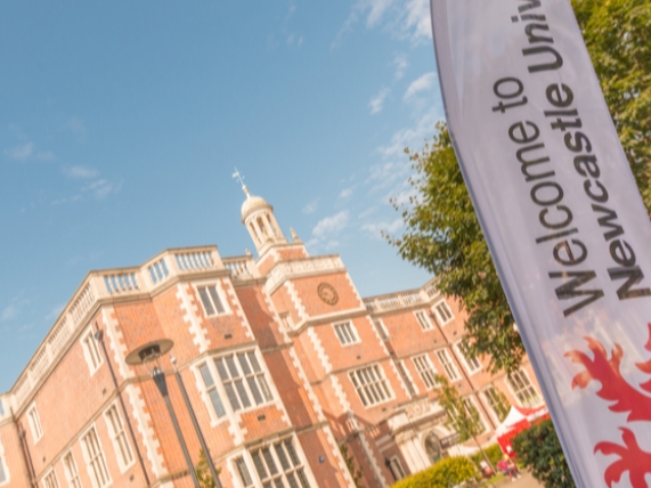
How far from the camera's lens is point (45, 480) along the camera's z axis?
24.9 metres

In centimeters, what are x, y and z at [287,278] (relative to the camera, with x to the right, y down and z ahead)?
(-206, 189, 3071)

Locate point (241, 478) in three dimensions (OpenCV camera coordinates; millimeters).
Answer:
(-2849, 7881, 19041)

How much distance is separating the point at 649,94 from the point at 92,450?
22.0m

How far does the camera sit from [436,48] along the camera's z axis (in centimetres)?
500

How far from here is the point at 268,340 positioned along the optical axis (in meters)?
24.4

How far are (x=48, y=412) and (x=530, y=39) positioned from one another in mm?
25687

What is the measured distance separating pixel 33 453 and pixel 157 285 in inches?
444

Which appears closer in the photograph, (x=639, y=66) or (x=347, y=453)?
(x=639, y=66)

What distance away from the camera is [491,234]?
4817mm

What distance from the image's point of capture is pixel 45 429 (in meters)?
24.9

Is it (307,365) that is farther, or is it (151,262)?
(307,365)

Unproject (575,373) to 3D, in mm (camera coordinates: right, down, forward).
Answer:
(1883, 979, 4383)

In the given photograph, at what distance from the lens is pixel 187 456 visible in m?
12.3

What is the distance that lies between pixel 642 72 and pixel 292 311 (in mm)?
20865

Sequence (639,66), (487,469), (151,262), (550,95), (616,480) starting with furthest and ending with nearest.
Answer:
(487,469)
(151,262)
(639,66)
(550,95)
(616,480)

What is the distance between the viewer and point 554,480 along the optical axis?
1037 cm

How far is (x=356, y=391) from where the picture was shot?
28785mm

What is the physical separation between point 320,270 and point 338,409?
26.4 feet

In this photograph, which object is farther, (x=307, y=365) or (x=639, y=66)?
(x=307, y=365)

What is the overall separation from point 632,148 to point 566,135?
372 inches

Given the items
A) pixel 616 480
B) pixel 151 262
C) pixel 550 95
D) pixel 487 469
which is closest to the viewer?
pixel 616 480

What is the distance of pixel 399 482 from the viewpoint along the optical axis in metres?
20.5
